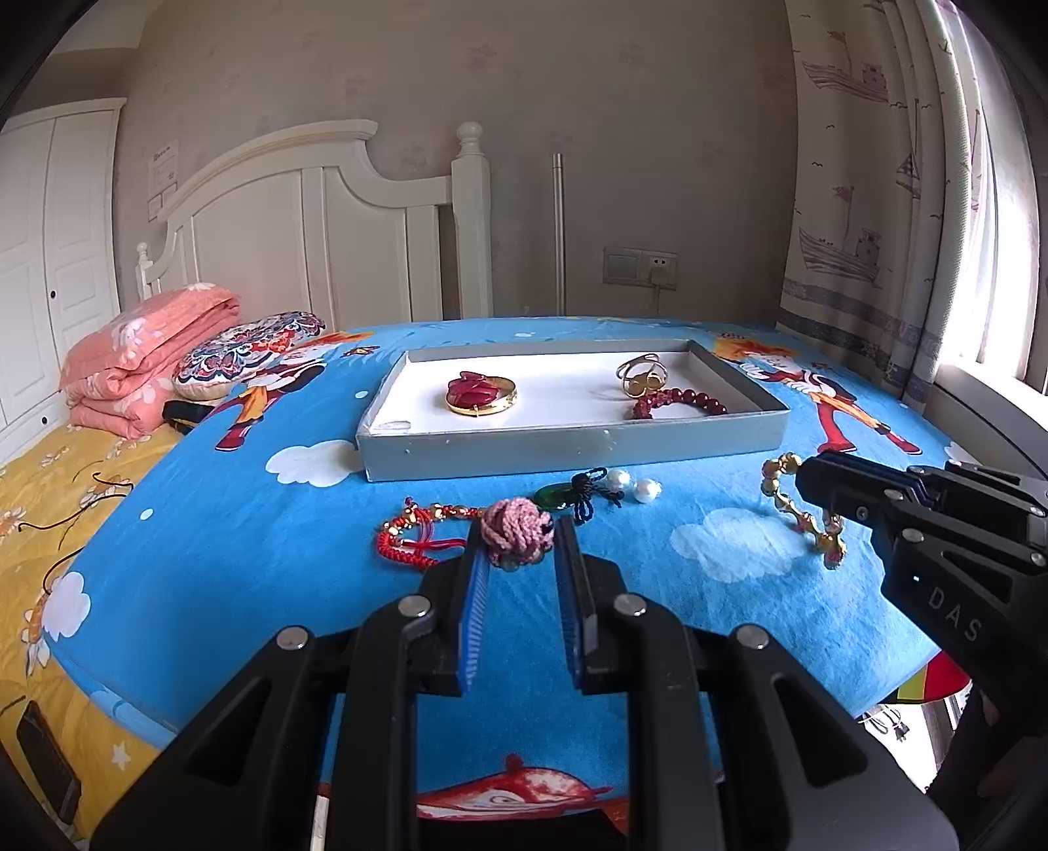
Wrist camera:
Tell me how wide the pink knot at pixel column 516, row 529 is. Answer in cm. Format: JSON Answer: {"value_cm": 1.9}
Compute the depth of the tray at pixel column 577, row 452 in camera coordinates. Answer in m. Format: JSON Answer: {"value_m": 0.241}
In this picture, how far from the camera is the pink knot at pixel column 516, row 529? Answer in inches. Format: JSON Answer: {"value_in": 4.1}
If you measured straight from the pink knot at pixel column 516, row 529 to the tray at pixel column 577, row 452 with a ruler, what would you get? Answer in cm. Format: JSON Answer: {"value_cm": 14.2}
